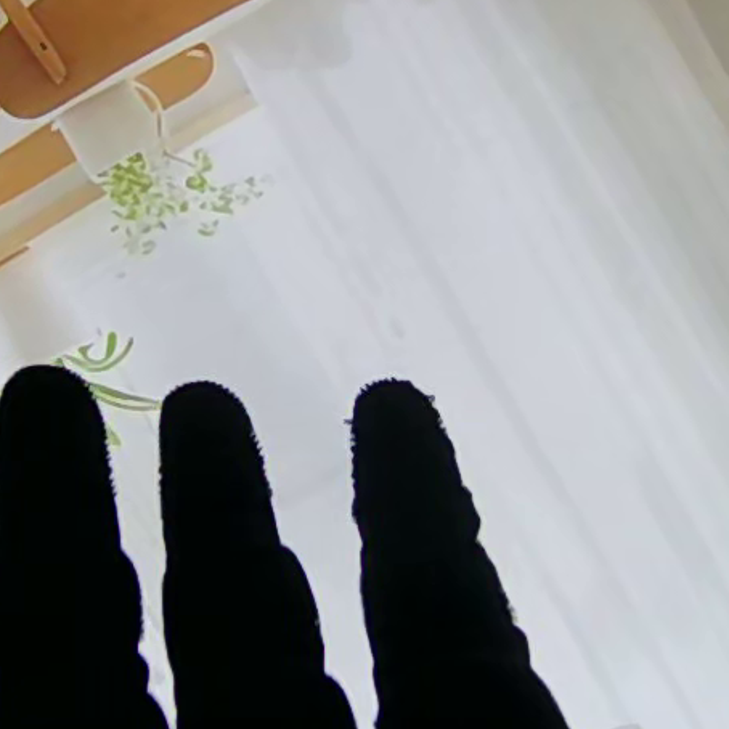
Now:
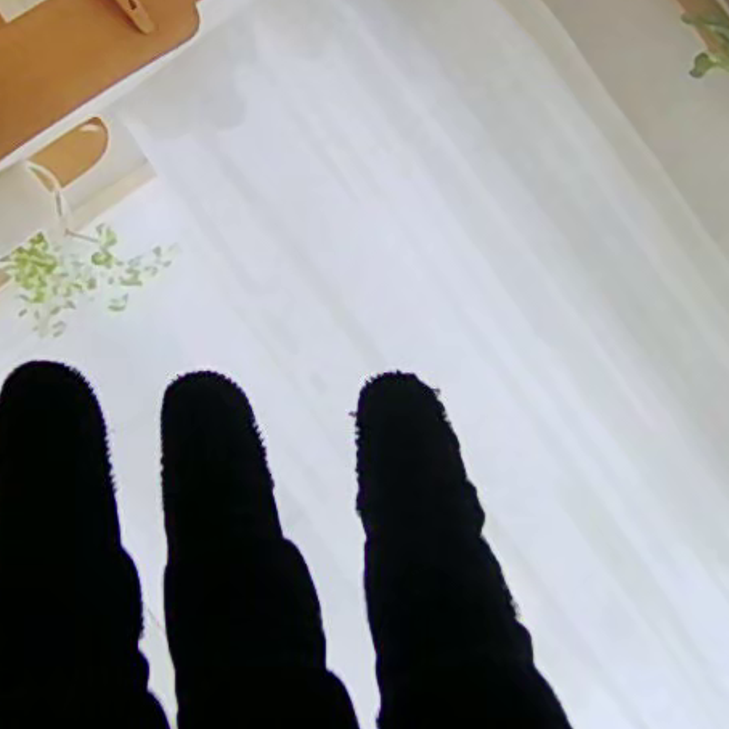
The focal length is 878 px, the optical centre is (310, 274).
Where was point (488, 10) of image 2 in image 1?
out of view
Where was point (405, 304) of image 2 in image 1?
[491, 259]
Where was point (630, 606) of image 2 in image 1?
[686, 585]
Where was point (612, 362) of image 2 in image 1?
[695, 339]
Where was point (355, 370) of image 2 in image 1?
[434, 319]
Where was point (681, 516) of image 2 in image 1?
out of view
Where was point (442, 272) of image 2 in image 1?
[531, 230]
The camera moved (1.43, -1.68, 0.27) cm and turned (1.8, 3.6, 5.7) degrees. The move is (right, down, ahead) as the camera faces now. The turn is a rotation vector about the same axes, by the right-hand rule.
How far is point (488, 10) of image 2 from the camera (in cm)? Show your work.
Same point in image 1: out of view, so can't triangulate
Depth ~ 47.0 cm
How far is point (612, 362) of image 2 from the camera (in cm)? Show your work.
Same point in image 1: (695, 339)
Lens distortion: small
Without the rotation = (695, 339) rotated by (-1.8, -3.6, -5.7) degrees = (637, 330)
Disparity in y = 330 - 362 = -32 px
Pixels from centre = 330 - 274 = 56 px
Depth = (focal length * move down - pixels from centre * move ahead) / disparity = (878 * (-1.68) - 56 * 0.27) / (-32) = (-1475.04 - 15.12) / (-32) = -1490.16 / (-32) = 46.6 cm
